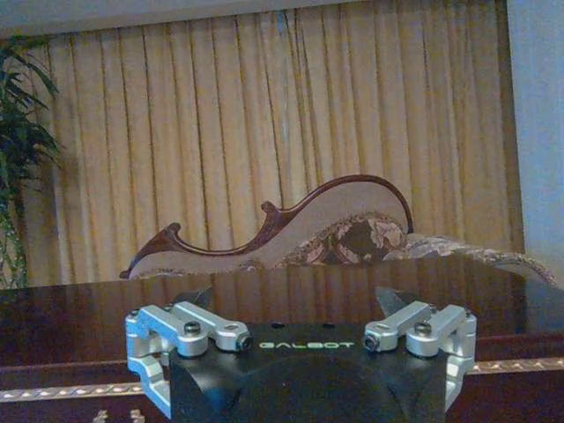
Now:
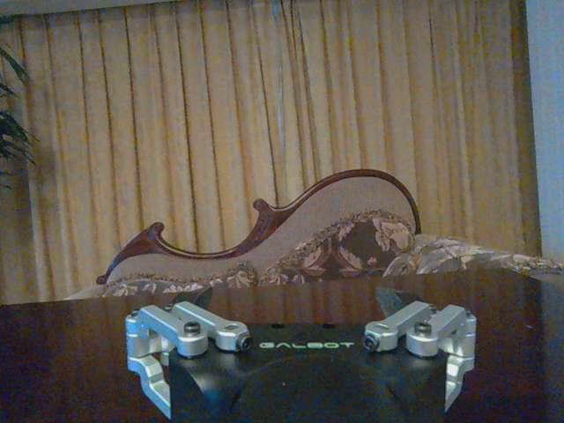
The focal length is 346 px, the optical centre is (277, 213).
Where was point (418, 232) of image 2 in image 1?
[410, 231]
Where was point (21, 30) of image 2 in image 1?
[48, 47]
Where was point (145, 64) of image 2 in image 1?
[161, 78]
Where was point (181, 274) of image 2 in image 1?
[196, 269]
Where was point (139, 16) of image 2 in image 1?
[156, 33]
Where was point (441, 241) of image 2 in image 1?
[428, 239]
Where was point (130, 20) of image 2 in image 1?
[148, 38]
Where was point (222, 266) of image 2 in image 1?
[234, 262]
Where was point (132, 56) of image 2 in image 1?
[149, 71]
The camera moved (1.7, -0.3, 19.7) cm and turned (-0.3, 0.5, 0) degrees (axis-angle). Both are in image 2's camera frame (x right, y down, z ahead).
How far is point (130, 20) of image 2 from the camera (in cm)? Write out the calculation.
Same point in image 1: (148, 38)
Lens distortion: small
With the camera's turn undone = (148, 38) rotated by (0.3, -0.5, 0) degrees = (144, 35)
Disparity in y = 35 - 20 = 15 px
Pixels from centre = 35 - 213 = -178 px
Depth = (focal length × move down - pixels from centre × move ahead) / disparity = (346 × (-0.3) - (-178) × 19.7) / 15 = (-103.8 - (-3506.6)) / 15 = 3402.8 / 15 = 226.9 cm
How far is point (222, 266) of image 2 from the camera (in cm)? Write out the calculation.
Same point in image 1: (234, 262)
Lens distortion: small
With the camera's turn undone = (234, 262) rotated by (0.3, -0.5, 0) degrees = (231, 260)
Disparity in x = 231 - 222 = 9 px, too small to triangulate
Depth by eye ≈ 171.1 cm
